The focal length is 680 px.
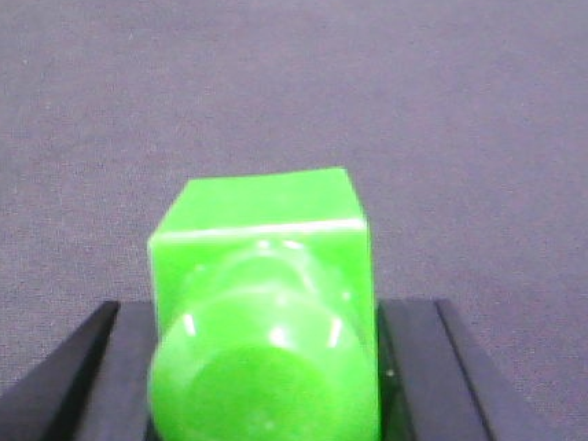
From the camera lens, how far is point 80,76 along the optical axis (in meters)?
0.646

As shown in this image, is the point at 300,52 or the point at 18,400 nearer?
the point at 18,400

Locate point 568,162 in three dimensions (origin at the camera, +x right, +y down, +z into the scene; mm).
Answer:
(227, -49, 573)

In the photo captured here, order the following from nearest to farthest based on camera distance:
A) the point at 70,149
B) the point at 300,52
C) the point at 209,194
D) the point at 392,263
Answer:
the point at 209,194, the point at 392,263, the point at 70,149, the point at 300,52

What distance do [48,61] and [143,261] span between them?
0.270 m

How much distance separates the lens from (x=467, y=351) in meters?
0.103

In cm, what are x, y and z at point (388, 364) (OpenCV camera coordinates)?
(1.3, 2.0, 10.0)

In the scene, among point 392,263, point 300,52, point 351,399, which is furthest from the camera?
point 300,52

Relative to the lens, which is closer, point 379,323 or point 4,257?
point 379,323

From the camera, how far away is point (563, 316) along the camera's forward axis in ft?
1.596

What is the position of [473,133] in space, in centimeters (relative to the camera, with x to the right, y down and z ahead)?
(15.6, -7.6, 59.4)

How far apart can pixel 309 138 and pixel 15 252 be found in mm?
258

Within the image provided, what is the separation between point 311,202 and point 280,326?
0.027 metres

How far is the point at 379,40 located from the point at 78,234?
0.350 m

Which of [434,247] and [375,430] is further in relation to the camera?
[434,247]

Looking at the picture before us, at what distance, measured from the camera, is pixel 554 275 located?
507 mm

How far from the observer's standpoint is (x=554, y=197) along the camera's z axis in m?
0.551

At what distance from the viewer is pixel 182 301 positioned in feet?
0.315

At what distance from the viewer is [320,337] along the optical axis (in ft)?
0.293

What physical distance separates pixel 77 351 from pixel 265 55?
0.588 m

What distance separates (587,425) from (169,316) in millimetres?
413

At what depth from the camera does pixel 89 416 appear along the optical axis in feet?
0.302

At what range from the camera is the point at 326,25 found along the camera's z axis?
690 mm
